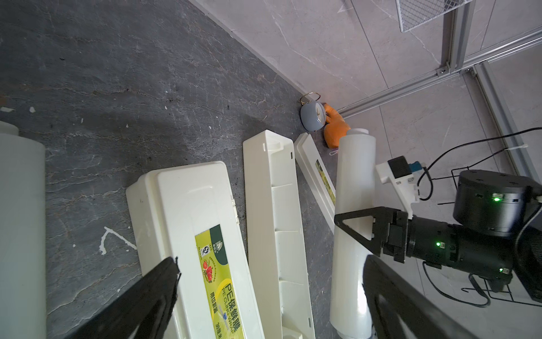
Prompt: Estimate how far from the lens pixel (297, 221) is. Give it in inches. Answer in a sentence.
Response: From where the picture was taken, pixel (297, 221) is about 13.6 in away.

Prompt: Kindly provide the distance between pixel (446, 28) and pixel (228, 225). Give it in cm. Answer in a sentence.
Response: The segment joining pixel (446, 28) and pixel (228, 225) has a length of 71.3 cm.

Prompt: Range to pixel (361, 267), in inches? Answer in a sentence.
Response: Pixel (361, 267) lies at roughly 11.3 in from the camera.

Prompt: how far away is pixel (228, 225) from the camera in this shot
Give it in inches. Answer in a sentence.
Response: Looking through the camera, pixel (228, 225) is about 8.2 in away.

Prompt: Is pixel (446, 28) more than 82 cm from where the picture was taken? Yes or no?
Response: no

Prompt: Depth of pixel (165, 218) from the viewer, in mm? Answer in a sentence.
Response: The distance between the lens and pixel (165, 218) is 161 mm.

